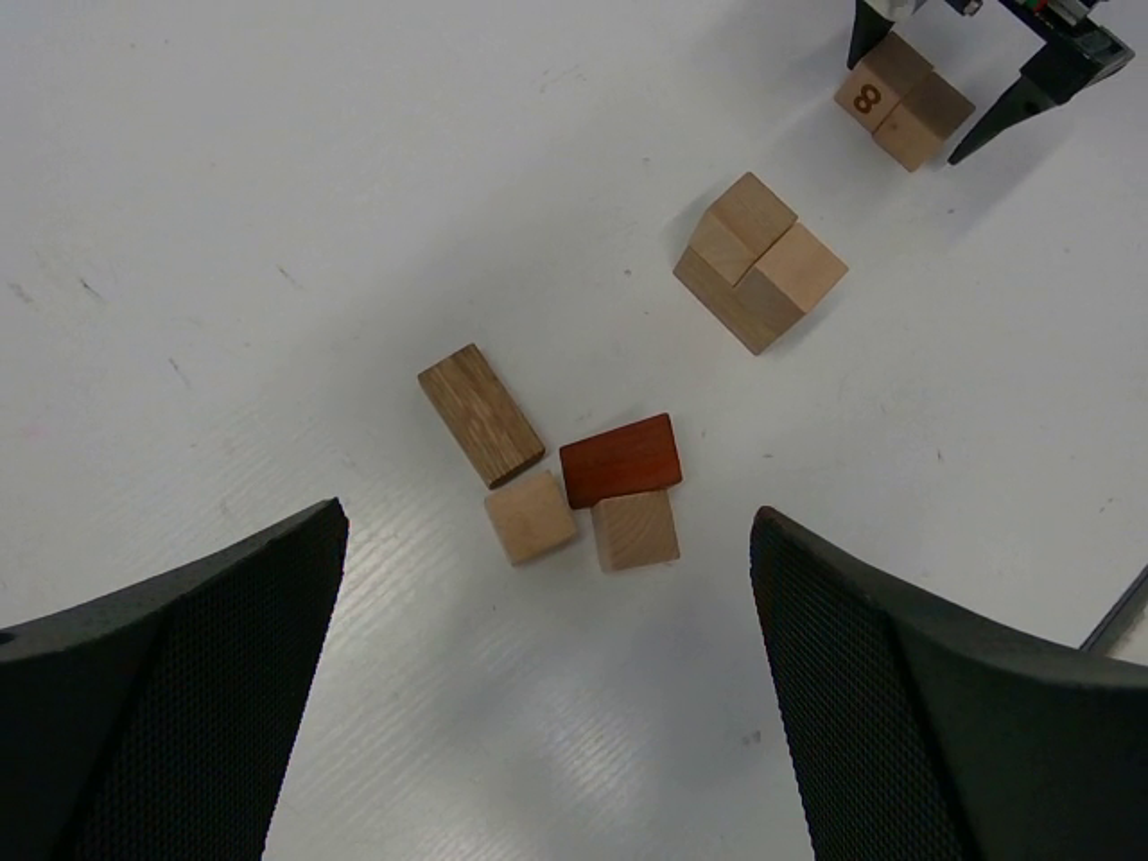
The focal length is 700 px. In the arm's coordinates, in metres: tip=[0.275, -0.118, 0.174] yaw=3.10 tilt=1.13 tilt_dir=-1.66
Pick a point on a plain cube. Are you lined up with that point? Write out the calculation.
Plain cube: at (531, 519)
Going straight down, the gripper lands at: (525, 562)
Offset right in the picture ≈ 0.001 m
Offset up in the picture ≈ 0.017 m
Picture right, in the arm's axes = (cos(yaw), sin(yaw)) = (cos(3.10), sin(3.10)) = (-0.999, 0.042)
Picture up, in the arm's axes = (-sin(yaw), cos(yaw)) = (-0.042, -0.999)
Move = offset right × picture right + offset up × picture up = 0.001 × (-0.999, 0.042) + 0.017 × (-0.042, -0.999) = (-0.002, -0.017) m
Target = tip + move = (0.275, -0.118) + (-0.002, -0.017) = (0.273, -0.135) m
Distance to move = √((-0.002)² + (-0.017)²) = 0.017 m
Lined up (within 0.02 m)? 0.017 < 0.02, so yes
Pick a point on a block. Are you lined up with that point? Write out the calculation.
Block: at (463, 390)
Going straight down, the gripper lands at: (525, 562)
Offset right in the picture ≈ -0.029 m
Offset up in the picture ≈ 0.076 m
Picture right, in the arm's axes = (cos(yaw), sin(yaw)) = (cos(3.10), sin(3.10)) = (-0.999, 0.042)
Picture up, in the arm's axes = (-sin(yaw), cos(yaw)) = (-0.042, -0.999)
Move = offset right × picture right + offset up × picture up = -0.029 × (-0.999, 0.042) + 0.076 × (-0.042, -0.999) = (0.026, -0.077) m
Target = tip + move = (0.275, -0.118) + (0.026, -0.077) = (0.301, -0.195) m
Distance to move = √(0.026² + (-0.077)²) = 0.081 m
Lined up (within 0.02 m)? 0.081 ≥ 0.02, so no
